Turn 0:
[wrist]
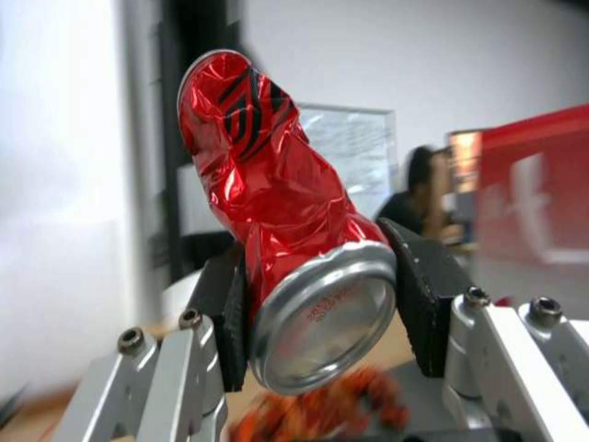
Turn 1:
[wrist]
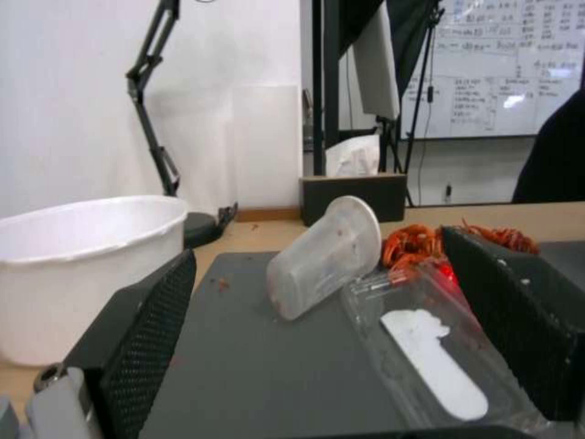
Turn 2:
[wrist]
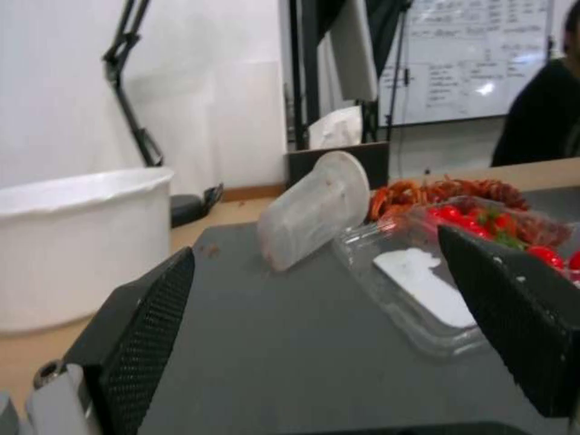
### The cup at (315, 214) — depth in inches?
13.4 inches.

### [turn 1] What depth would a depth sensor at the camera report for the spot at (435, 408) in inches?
8.9 inches.

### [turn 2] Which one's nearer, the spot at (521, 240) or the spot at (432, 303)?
The spot at (432, 303).

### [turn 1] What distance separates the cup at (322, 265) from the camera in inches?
13.5 inches.

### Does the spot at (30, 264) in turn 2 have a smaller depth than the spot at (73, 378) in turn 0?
Yes.

